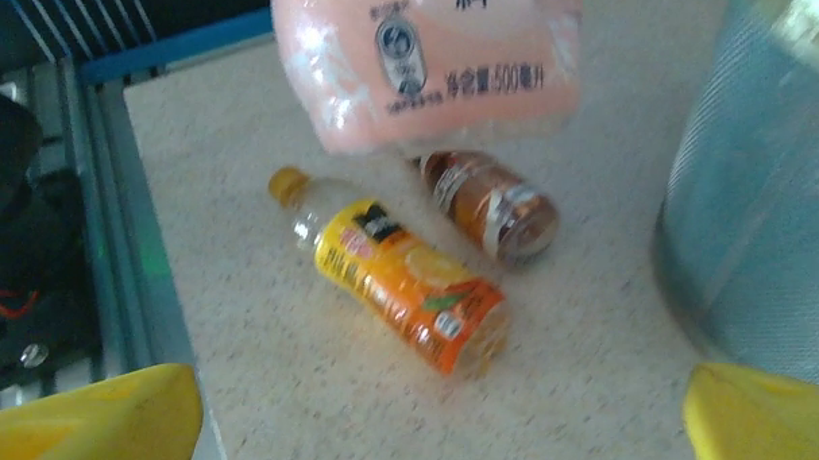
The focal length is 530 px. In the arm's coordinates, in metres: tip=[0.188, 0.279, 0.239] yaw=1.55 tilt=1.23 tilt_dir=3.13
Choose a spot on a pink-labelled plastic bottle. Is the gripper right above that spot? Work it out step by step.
Pink-labelled plastic bottle: pixel (424, 2)
Going straight down, the gripper lands: below the picture
Gap right in the picture ≈ -0.001 m
Gap up in the picture ≈ 0.045 m
Picture right, in the arm's axes = (cos(yaw), sin(yaw)) = (cos(1.55), sin(1.55)) = (0.021, 1.000)
Picture up, in the arm's axes = (-sin(yaw), cos(yaw)) = (-1.000, 0.021)
Move = gap right × picture right + gap up × picture up = -0.001 × (0.021, 1.000) + 0.045 × (-1.000, 0.021) = (-0.045, 0.000) m
Target = tip + move = (0.188, 0.279) + (-0.045, 0.000) = (0.143, 0.279) m
Distance to move = √((-0.045)² + 0.000²) = 0.045 m
Lined up (within 0.02 m)? 0.045 ≥ 0.02, so no
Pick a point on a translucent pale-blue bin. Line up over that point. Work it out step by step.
Translucent pale-blue bin: pixel (769, 216)
Going straight down, the gripper lands: below the picture
Gap right in the picture ≈ 0.150 m
Gap up in the picture ≈ 0.120 m
Picture right, in the arm's axes = (cos(yaw), sin(yaw)) = (cos(1.55), sin(1.55)) = (0.021, 1.000)
Picture up, in the arm's axes = (-sin(yaw), cos(yaw)) = (-1.000, 0.021)
Move = gap right × picture right + gap up × picture up = 0.150 × (0.021, 1.000) + 0.120 × (-1.000, 0.021) = (-0.117, 0.153) m
Target = tip + move = (0.188, 0.279) + (-0.117, 0.153) = (0.071, 0.432) m
Distance to move = √((-0.117)² + 0.153²) = 0.193 m
Lined up already (within 0.02 m)? 0.193 ≥ 0.02, so no
